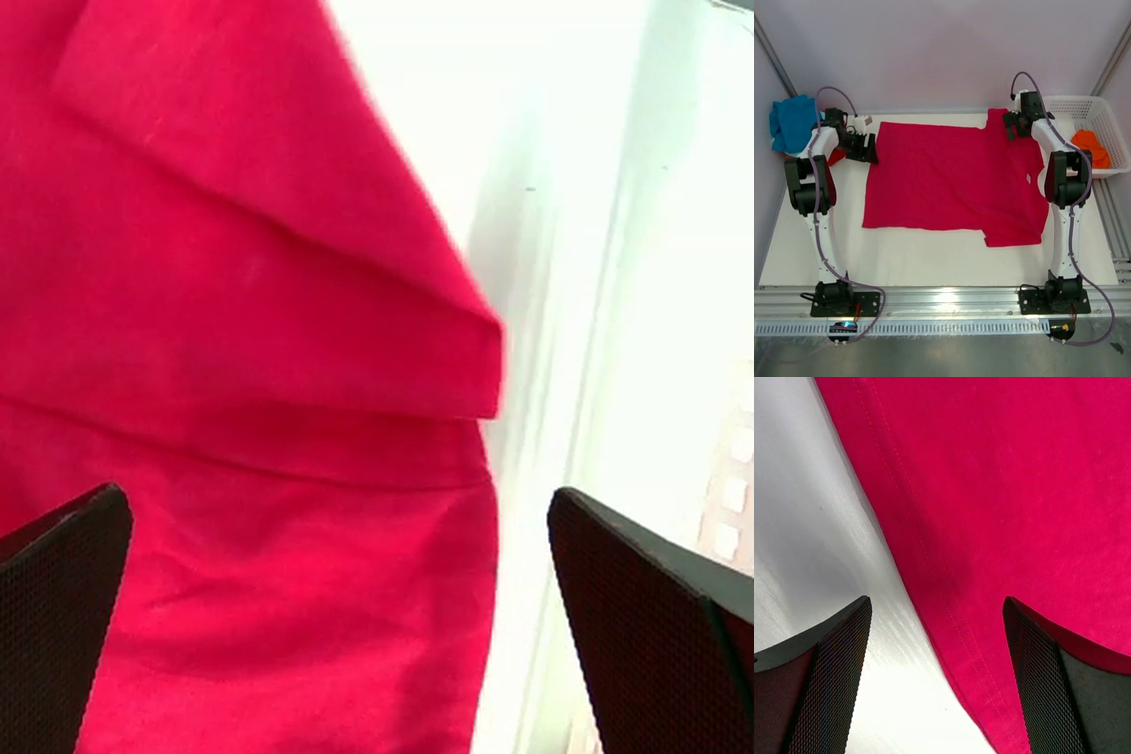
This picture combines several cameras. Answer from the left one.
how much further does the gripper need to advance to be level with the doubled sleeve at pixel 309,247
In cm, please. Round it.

6 cm

